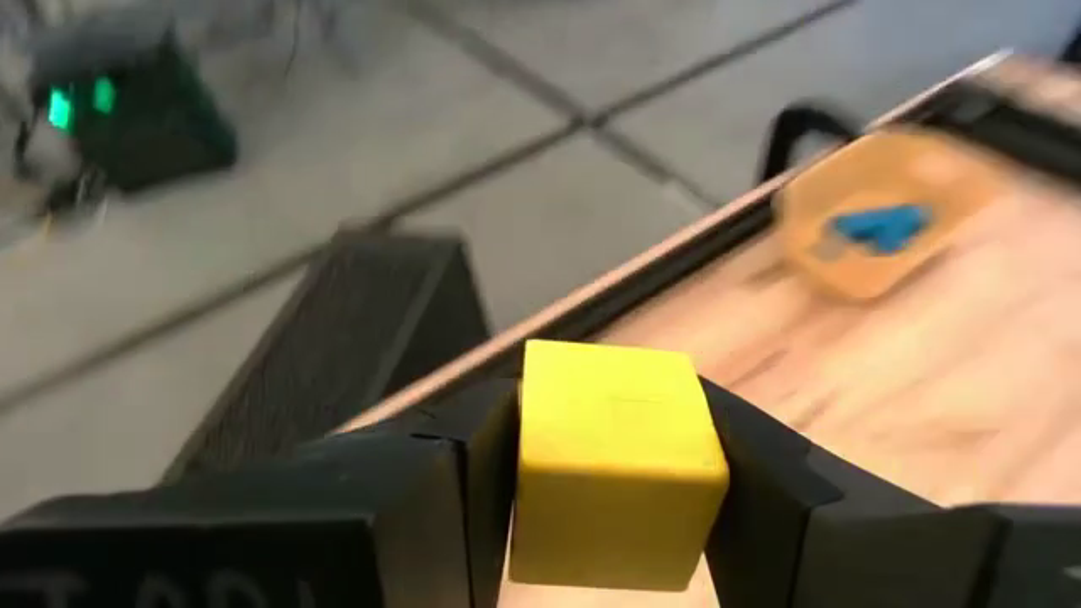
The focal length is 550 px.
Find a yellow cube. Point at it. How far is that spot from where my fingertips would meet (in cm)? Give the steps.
Where the fingertips would meet: at (596, 405), depth ≈ 11.0 cm
Yellow cube: at (620, 456), depth ≈ 8.2 cm
Forward = object depth − fingertip depth = 8.2 − 11.0 = -2.8 cm
Right of the fingertips ≈ 0.1 cm
Down from the fingertips ≈ 0.3 cm
Total distance = √(forward² + right² + down²) = √((-2.8)² + 0.1² + 0.3²) = 2.8 cm
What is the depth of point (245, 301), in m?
1.70
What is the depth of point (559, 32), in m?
2.70
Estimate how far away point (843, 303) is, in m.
0.42
